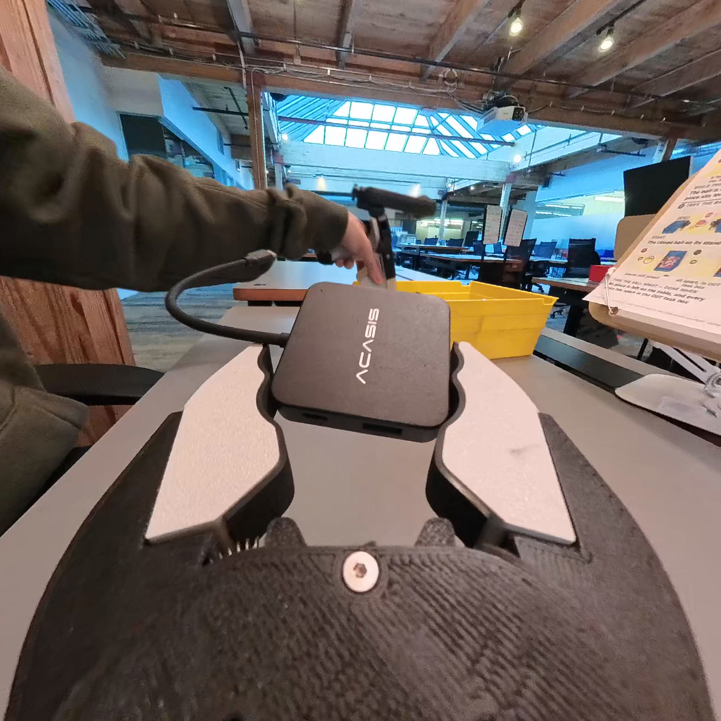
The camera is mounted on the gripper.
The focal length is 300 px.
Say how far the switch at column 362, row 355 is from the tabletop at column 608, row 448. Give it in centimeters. Approximately 30.7 cm.
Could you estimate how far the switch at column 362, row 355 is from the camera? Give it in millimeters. I'd estimate 111 mm.
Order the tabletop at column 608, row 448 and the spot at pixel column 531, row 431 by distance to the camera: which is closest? The spot at pixel column 531, row 431, by the look of it.
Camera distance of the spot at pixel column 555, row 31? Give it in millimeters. The camera is 3625 mm from the spot at pixel column 555, row 31.
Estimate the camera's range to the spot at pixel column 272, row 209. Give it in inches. It's 15.7 in away.
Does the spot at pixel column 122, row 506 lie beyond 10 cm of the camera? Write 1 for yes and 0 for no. 0
